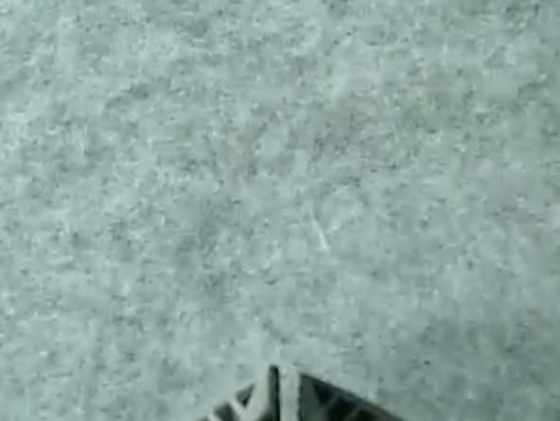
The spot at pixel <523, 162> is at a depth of 18.1 centimeters.
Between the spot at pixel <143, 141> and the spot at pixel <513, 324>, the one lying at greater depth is the spot at pixel <143, 141>.
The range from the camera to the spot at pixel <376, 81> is 19.8 centimeters.
